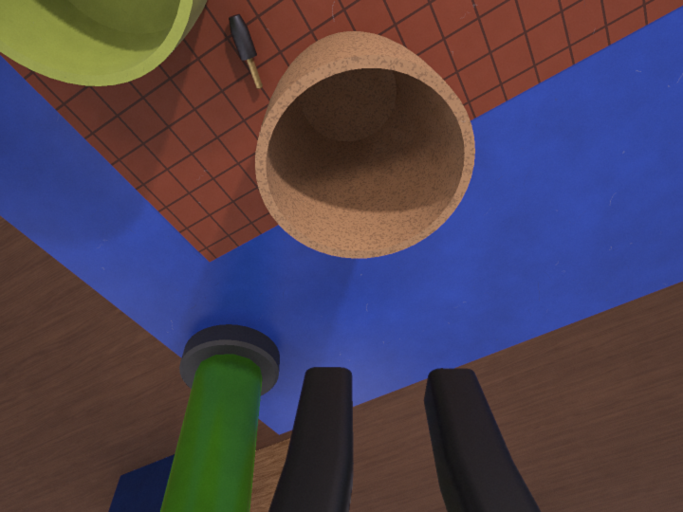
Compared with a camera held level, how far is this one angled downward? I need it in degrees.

52

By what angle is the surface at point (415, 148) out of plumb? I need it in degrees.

8

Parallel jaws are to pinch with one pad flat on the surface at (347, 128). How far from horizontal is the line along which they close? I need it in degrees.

90

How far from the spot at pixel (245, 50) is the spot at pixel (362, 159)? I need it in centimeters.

9.2

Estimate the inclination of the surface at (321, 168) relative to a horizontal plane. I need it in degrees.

81

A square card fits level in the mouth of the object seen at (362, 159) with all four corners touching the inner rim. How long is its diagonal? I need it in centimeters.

8.5

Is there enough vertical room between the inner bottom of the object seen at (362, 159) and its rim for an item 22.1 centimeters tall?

no

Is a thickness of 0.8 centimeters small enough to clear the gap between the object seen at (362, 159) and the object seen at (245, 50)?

yes

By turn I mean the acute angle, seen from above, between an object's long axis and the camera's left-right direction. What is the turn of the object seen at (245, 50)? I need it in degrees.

76

